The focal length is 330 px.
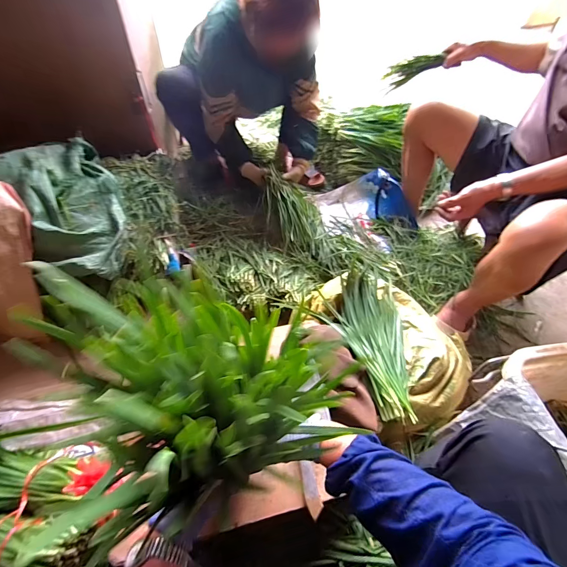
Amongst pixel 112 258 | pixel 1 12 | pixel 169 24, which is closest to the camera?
pixel 112 258

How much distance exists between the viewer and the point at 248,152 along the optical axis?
139.3 centimetres

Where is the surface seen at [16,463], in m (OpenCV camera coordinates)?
(-0.494, 0.333, 0.609)

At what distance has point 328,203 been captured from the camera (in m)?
1.452

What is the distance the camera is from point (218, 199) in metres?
1.325

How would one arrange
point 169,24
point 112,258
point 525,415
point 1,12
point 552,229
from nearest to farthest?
point 525,415 → point 552,229 → point 112,258 → point 1,12 → point 169,24

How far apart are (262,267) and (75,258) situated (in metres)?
0.527

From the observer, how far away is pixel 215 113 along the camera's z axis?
1.206 m

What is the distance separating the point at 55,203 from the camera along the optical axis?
0.880 meters

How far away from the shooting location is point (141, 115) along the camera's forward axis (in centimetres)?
126.7

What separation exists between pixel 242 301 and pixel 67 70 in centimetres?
105.1

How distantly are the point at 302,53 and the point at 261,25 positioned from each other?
0.171 meters

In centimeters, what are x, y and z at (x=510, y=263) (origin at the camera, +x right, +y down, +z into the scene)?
(51.1, -4.5, 74.1)

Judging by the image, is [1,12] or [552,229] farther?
[1,12]

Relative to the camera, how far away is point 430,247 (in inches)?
47.47

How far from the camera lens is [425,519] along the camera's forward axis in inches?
13.91

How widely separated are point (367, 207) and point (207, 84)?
763 millimetres

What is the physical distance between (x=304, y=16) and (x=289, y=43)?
9.0 centimetres

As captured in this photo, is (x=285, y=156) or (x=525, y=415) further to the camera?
(x=285, y=156)

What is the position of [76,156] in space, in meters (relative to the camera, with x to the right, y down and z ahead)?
(-0.615, -0.377, 0.977)

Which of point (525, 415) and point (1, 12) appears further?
point (1, 12)

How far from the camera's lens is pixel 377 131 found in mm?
1467

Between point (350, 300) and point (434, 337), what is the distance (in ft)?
0.731
